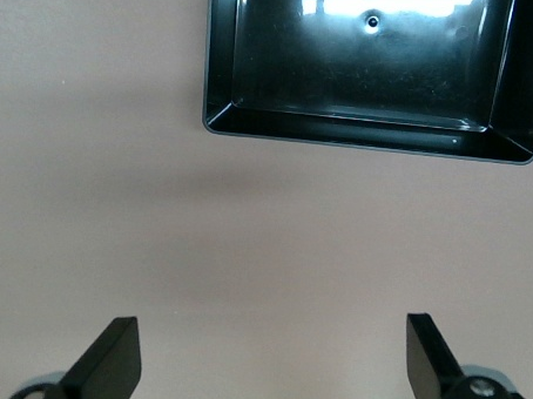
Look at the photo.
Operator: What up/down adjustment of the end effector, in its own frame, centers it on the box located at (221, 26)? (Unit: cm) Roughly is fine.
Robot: Up by 16 centimetres
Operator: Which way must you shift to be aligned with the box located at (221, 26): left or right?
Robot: Left
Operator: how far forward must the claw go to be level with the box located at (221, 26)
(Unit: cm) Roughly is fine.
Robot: 32 centimetres
